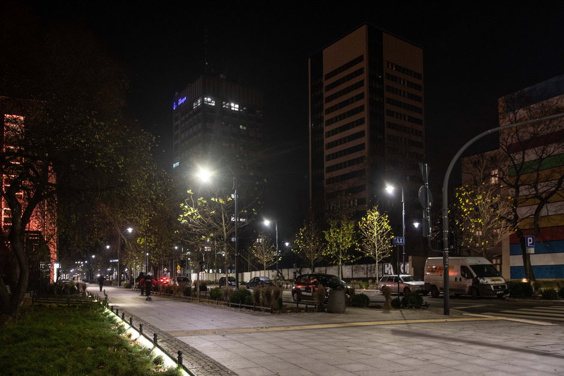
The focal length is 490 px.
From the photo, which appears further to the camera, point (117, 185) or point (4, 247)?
point (4, 247)

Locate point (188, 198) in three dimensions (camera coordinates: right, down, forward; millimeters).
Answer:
(-6180, 695, 32375)

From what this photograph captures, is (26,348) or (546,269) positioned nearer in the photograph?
(26,348)

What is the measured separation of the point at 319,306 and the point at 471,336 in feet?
25.9

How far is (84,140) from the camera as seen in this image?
14.8m

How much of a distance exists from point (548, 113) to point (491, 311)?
17.0 metres

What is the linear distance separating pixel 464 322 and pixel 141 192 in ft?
39.1

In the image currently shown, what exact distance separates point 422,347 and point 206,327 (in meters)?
6.73

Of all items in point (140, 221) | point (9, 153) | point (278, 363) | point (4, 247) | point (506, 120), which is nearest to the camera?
point (278, 363)

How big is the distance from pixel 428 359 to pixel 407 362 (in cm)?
54

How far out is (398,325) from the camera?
1523 cm

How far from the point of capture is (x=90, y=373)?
763cm

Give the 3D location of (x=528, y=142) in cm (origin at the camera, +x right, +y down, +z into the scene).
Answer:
(1698, -316, 3362)

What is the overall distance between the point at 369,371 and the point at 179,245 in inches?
1662

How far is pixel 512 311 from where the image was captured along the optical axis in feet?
66.6

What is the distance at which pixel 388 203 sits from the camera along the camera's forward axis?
168ft

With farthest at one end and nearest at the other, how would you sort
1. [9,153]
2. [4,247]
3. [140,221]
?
[4,247] → [140,221] → [9,153]

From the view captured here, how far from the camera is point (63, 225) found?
1867 cm

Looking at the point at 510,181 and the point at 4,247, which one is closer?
the point at 4,247

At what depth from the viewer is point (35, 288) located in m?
31.3

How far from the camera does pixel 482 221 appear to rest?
1357 inches

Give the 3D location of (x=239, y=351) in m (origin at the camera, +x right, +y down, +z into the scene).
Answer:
(-0.91, 3.44, 10.33)

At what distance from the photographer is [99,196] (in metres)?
16.5
